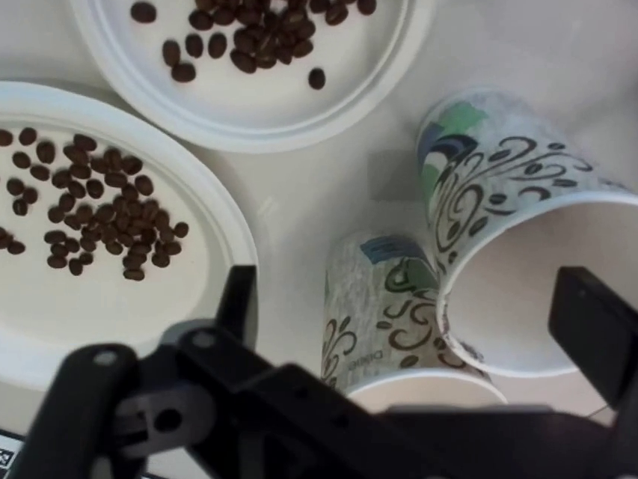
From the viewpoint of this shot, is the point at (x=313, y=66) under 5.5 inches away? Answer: No.
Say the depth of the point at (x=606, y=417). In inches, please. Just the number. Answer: 18
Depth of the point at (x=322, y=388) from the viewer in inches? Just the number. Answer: 4
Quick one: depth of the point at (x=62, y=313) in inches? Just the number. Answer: 13
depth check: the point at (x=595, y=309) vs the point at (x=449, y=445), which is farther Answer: point at (x=595, y=309)
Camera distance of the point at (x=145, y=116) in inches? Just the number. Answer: 10
